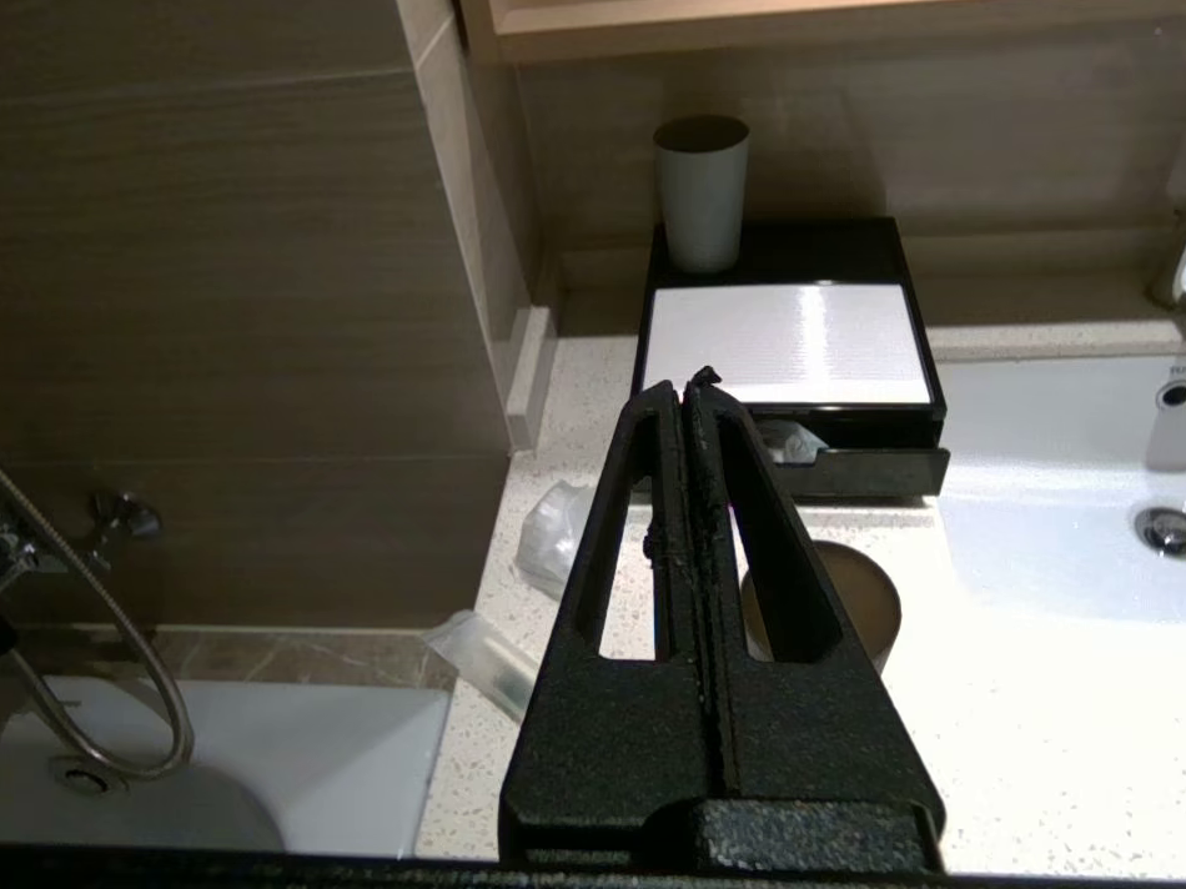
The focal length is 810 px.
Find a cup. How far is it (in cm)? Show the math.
Location: (698, 141)
Edges: (700, 116), (700, 272)
Size in the image = 272 - 116 = 156 px
Physical size ≈ 12.3 cm
Distance = focal length * physical size / size in the image = 810 * 12.3 / 156 = 63.9 cm
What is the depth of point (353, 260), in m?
0.524
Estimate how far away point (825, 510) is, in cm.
56.9
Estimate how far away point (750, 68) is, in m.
0.656
